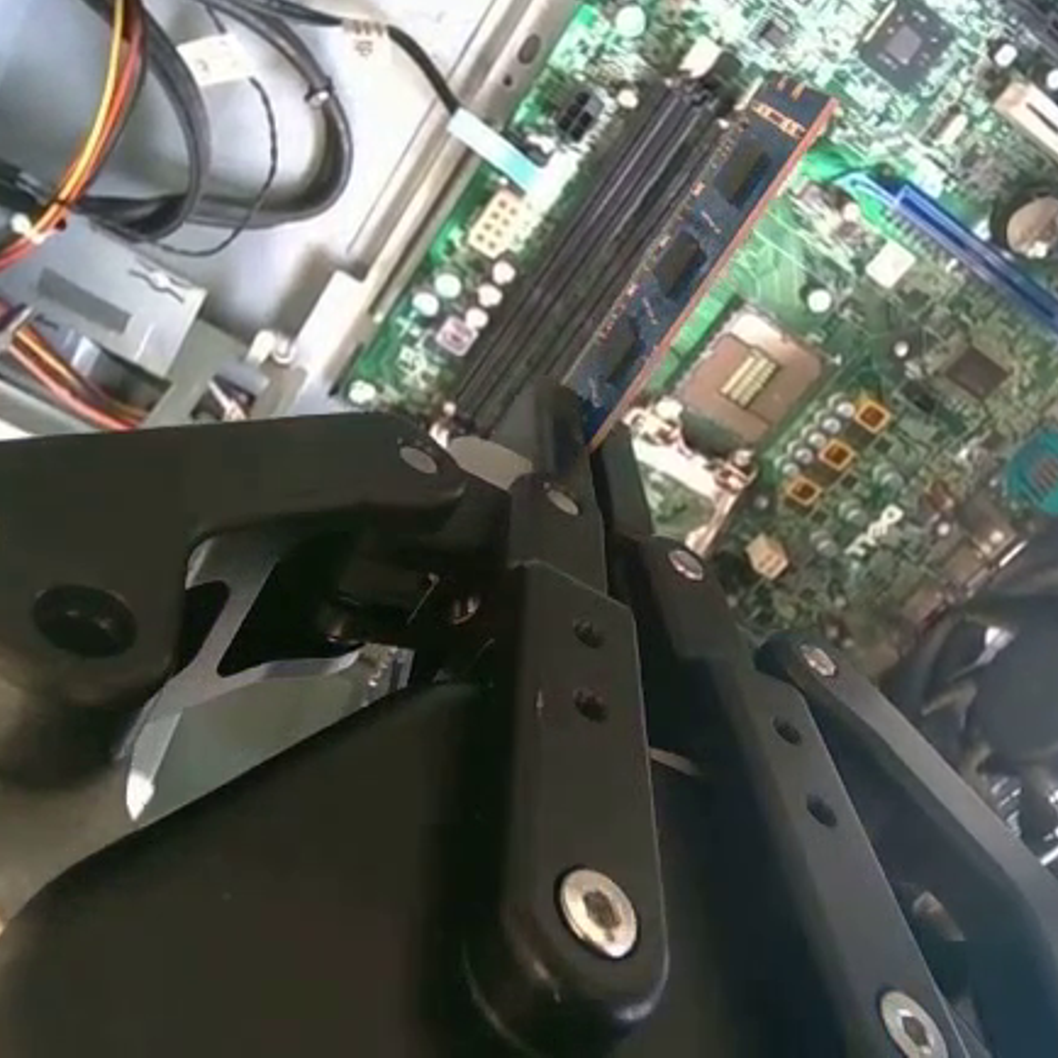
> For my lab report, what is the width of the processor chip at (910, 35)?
2.2 centimeters
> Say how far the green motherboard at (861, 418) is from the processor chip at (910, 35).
12.5 centimeters
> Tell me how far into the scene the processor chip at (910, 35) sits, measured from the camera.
28.8 centimeters
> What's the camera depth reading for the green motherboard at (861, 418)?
34.3 centimeters
